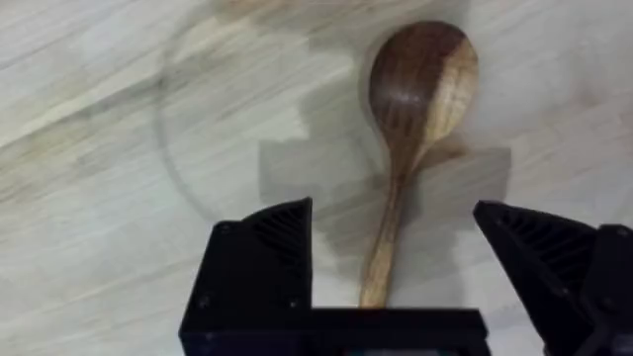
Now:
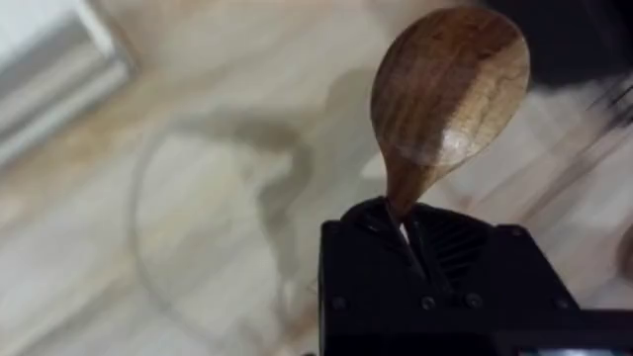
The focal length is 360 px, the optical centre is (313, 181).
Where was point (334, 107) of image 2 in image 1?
out of view
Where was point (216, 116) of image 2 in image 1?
out of view
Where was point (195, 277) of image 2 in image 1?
[311, 68]
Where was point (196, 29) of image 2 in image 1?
out of view
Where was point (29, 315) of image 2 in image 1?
[116, 66]
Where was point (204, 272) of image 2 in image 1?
[323, 65]
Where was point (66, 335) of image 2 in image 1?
[155, 101]
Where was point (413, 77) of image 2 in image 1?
moved
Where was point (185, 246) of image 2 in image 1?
[307, 24]
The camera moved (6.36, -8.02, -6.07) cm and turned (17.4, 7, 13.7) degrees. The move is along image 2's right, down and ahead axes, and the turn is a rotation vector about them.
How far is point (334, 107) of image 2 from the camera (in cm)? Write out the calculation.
Same point in image 1: out of view, so can't triangulate
Estimated depth ≈ 33.3 cm
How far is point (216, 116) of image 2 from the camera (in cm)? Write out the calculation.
Same point in image 1: out of view, so can't triangulate
Estimated depth ≈ 32.2 cm
